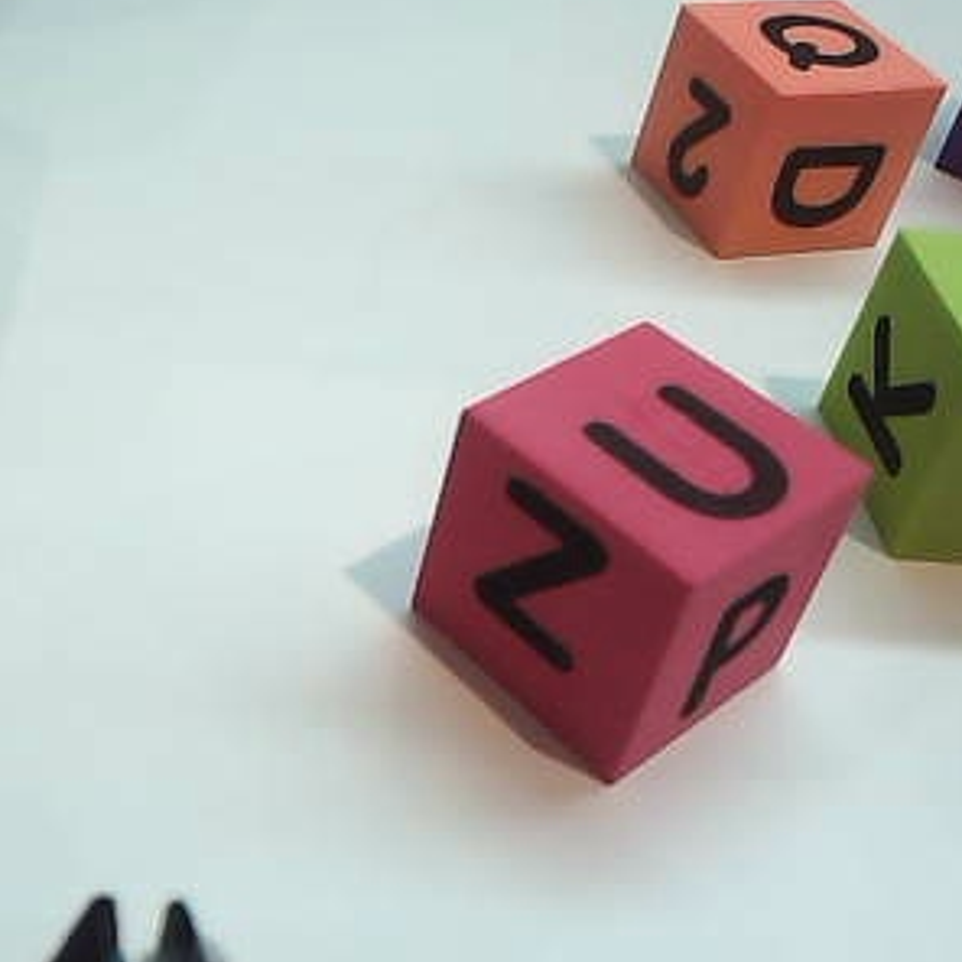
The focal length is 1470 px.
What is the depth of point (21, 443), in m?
0.304
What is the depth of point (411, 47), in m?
0.474
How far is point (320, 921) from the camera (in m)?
0.227
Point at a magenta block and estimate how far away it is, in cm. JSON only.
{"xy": [635, 528], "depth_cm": 23.2}
